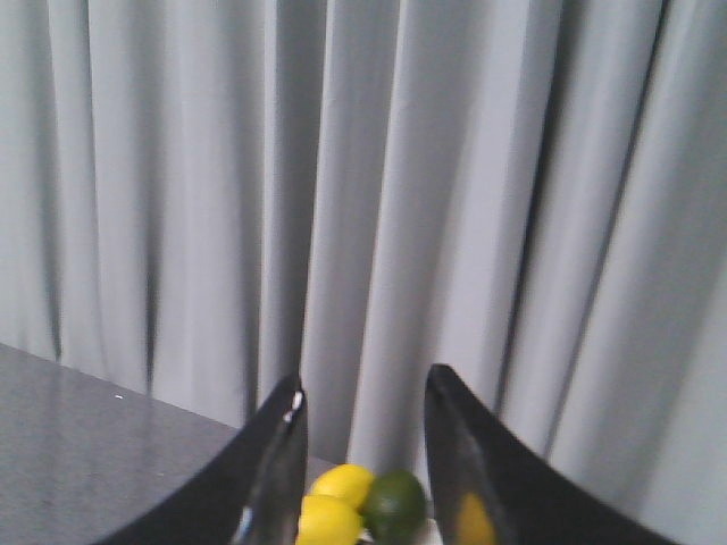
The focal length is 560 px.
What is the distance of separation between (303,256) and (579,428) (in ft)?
1.267

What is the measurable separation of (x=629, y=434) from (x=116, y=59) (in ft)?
2.523

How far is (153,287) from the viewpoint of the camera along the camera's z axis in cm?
85.3

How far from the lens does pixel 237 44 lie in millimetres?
694

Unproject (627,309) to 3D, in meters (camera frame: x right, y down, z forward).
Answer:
(0.263, 0.049, 0.553)

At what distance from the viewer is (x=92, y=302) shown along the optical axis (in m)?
0.890

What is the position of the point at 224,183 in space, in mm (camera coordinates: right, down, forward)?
(-177, -99, 730)

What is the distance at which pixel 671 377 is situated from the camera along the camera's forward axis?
586 millimetres

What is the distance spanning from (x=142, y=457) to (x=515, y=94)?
0.612m

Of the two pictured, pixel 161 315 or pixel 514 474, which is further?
pixel 161 315

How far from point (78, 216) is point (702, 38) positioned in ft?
2.661

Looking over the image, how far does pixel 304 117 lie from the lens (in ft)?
2.272

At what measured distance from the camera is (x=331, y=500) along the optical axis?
54.2 cm

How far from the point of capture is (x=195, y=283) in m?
0.781

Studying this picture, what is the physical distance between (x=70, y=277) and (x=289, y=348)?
0.381 meters

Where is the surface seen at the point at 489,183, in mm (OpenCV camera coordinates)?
(135, -80, 585)

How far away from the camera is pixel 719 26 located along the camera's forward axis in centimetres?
48.8

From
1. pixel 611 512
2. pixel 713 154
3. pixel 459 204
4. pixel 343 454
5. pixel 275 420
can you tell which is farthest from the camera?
pixel 343 454

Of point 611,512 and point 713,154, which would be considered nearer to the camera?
point 611,512

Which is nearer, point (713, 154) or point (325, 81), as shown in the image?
point (713, 154)

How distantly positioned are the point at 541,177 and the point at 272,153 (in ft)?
1.031

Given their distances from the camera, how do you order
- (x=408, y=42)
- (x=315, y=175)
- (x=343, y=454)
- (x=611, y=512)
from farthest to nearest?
(x=343, y=454)
(x=315, y=175)
(x=408, y=42)
(x=611, y=512)

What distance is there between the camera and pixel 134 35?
73.9 centimetres
